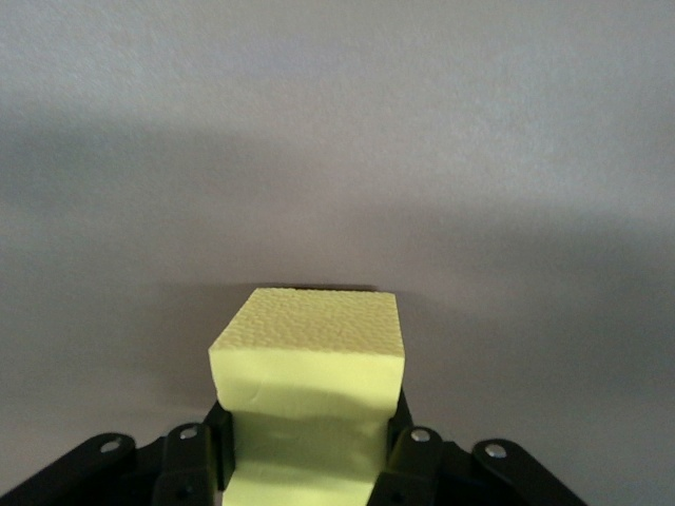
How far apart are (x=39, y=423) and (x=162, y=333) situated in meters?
0.08

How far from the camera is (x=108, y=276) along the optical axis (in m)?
0.18

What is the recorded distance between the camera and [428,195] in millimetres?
177

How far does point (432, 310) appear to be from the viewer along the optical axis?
0.631 feet

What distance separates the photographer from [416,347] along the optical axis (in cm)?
19.7

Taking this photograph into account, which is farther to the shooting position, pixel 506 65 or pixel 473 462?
pixel 506 65

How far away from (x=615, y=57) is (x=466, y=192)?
0.259ft

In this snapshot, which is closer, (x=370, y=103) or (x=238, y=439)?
(x=238, y=439)

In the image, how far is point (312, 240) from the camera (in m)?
0.18

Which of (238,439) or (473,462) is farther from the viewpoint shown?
(238,439)

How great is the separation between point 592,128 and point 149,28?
18.4 centimetres

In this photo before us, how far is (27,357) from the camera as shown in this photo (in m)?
0.19

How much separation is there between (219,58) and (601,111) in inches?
6.24

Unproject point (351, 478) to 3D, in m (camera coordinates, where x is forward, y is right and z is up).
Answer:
(0.134, 0.004, -0.073)

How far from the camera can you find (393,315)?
0.498 ft

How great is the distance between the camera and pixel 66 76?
0.523 ft

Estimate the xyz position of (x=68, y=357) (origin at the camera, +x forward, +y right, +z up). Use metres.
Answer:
(0.192, -0.130, -0.048)
